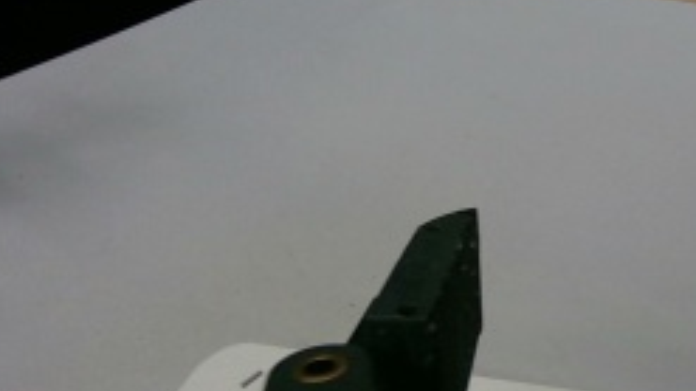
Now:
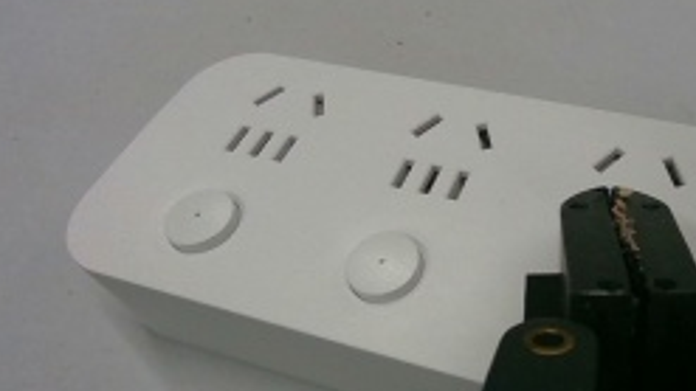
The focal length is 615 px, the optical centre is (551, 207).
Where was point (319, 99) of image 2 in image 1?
hidden
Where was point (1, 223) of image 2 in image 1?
out of view
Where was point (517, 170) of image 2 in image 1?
out of view
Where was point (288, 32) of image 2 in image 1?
[268, 300]
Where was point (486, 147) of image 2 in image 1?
out of view
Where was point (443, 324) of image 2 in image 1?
out of view
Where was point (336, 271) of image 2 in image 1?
out of view
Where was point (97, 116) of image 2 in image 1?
[119, 385]
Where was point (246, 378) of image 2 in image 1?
out of view
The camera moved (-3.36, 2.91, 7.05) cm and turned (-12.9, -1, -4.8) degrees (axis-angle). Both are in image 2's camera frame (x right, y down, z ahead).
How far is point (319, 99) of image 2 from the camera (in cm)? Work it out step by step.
Match in image 1: hidden, so can't triangulate
Depth by eye: about 14.6 cm
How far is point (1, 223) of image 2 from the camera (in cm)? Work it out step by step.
Match in image 1: out of view, so can't triangulate
Depth by eye: about 16.5 cm
